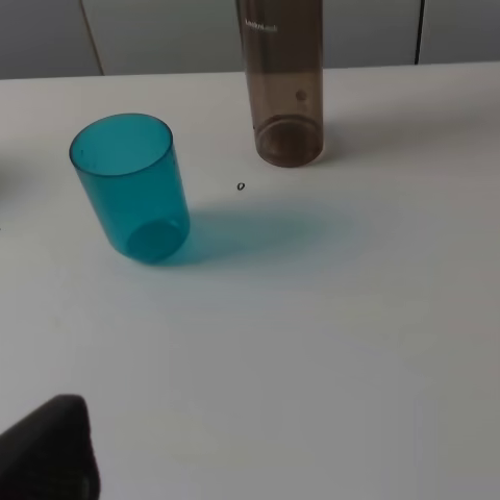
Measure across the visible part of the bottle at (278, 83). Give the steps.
Actual size ≈ 6.0 cm
Edge pixels: (248, 83), (321, 83)
Size in pixels = 321 - 248 = 73 px
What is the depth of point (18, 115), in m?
0.62
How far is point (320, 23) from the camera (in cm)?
48.6
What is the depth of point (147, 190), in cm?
44.2
